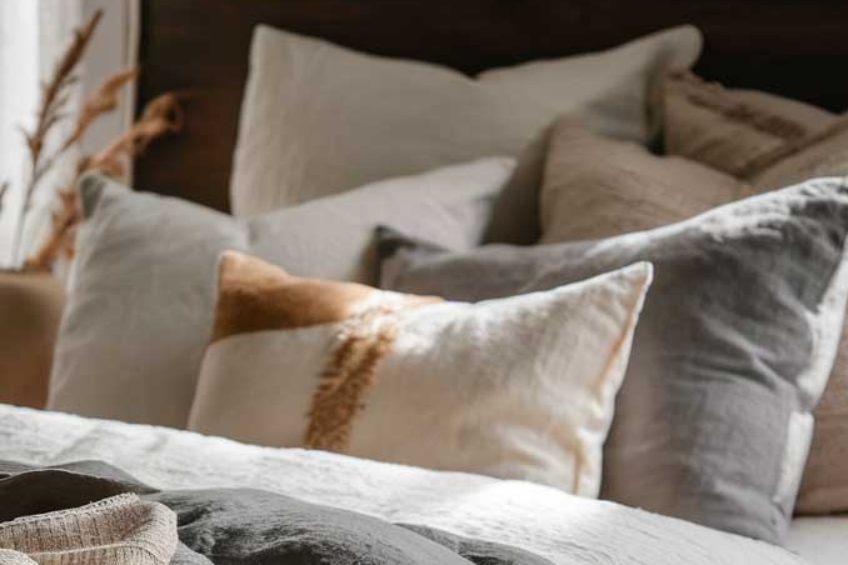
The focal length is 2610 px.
The camera depth at the pillow with mustard stripe near (422, 371) is 2.77 meters.
The dried pampas grass near (104, 165) sits 4.07 meters from the camera.
The spot at pixel (409, 138) is more remote from the camera than the spot at pixel (732, 346) by 0.80 meters.
The gray pillow near (697, 341) has a depth from the camera of 2.73 meters.
Along the camera's viewing axis, the white pillow near (420, 113) is 3.54 meters out.
